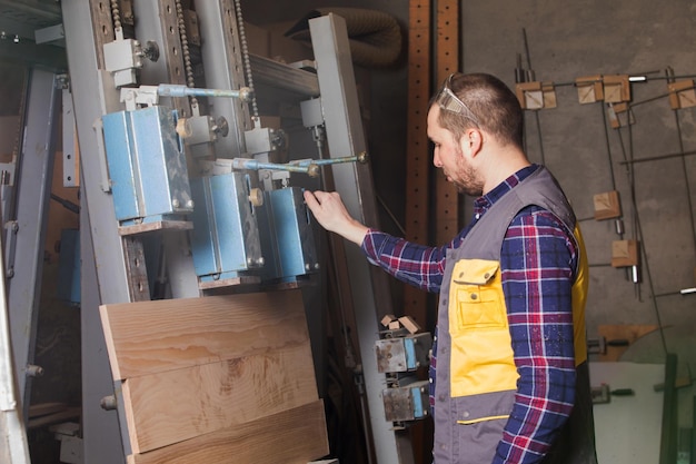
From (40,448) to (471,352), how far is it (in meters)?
3.02

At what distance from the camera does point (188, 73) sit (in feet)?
7.88

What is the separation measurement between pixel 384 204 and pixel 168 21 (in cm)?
266

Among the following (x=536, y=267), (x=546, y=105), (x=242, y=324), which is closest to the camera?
(x=536, y=267)

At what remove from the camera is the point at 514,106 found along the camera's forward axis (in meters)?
2.02

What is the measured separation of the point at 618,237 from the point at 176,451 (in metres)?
3.30

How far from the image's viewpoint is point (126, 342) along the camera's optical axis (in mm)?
1932

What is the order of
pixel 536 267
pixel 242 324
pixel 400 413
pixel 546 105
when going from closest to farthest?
pixel 536 267
pixel 242 324
pixel 400 413
pixel 546 105

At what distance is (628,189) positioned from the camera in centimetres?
471

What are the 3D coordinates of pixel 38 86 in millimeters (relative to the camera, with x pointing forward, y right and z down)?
(2920, -1029, -484)

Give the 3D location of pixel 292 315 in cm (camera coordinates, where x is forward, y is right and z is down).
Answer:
(262, -16, 25)

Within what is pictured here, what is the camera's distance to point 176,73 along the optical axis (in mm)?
2334

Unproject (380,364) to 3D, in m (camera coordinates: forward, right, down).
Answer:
(2.84, 0.11, 0.43)

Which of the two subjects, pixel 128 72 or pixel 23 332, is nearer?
pixel 128 72

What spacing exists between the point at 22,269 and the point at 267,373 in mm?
1028

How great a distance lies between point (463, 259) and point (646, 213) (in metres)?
3.00

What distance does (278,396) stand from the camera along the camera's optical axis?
2459 mm

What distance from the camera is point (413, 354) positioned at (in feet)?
9.18

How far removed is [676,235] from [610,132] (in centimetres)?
64

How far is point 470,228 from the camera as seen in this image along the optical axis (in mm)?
2104

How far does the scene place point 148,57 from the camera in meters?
2.16

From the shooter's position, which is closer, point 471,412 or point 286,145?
point 471,412
